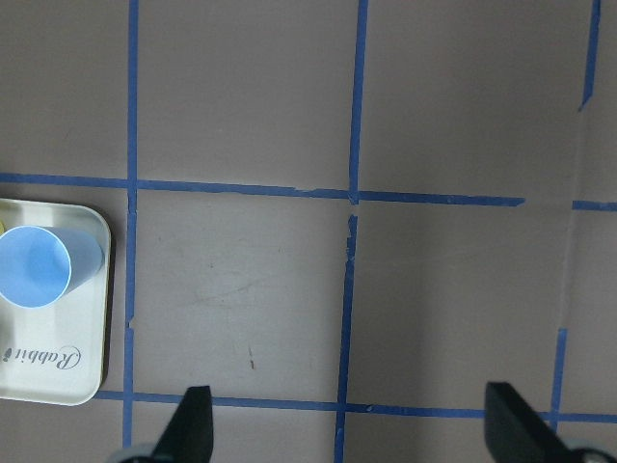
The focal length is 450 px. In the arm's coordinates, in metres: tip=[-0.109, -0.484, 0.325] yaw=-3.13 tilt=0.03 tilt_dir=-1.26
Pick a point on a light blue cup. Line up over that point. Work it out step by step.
Light blue cup: pixel (45, 260)
Spot straight below the gripper: (325, 261)
Error right in the image ≈ -0.297 m
Error up in the image ≈ 0.006 m
Image right, in the arm's axes = (cos(yaw), sin(yaw)) = (cos(-3.13), sin(-3.13)) = (-1.000, -0.012)
Image up, in the arm's axes = (-sin(yaw), cos(yaw)) = (0.012, -1.000)
Move = error right · image right + error up · image up = -0.297 · (-1.000, -0.012) + 0.006 · (0.012, -1.000) = (0.297, -0.002) m
Goal = tip + move = (-0.109, -0.484) + (0.297, -0.002) = (0.188, -0.486) m
Distance to move = √(0.297² + (-0.002)²) = 0.297 m
Lined up before moving (within 0.02 m)? 0.297 ≥ 0.02, so no
